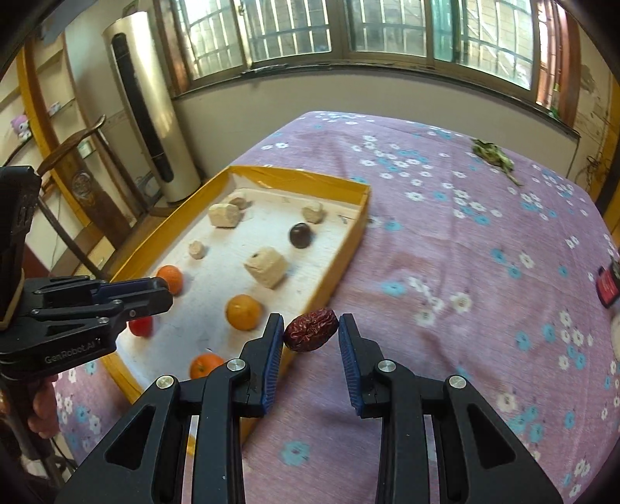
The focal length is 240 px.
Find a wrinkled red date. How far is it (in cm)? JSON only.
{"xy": [310, 329], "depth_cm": 11.4}
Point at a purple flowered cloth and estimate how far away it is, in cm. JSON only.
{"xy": [465, 240], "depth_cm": 24.2}
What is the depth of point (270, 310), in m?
0.219
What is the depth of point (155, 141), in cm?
131.7
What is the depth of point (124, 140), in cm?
128.3
